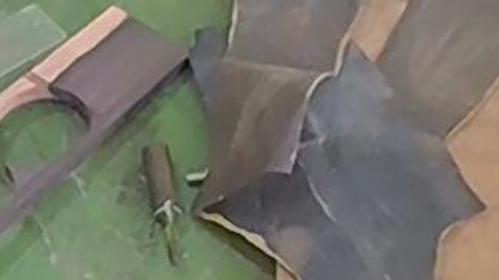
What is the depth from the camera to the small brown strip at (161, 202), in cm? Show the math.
Opposite edges: (152, 142), (177, 263)
Real span across the line of sight ≈ 5.5 cm
Span in the image = √((177 − 152)² + (263 − 142)²) = 124 px
Focal length ≈ 920 px
Depth = focal length × real span / span in the image = 920 × 5.5 / 124 = 40.8 cm
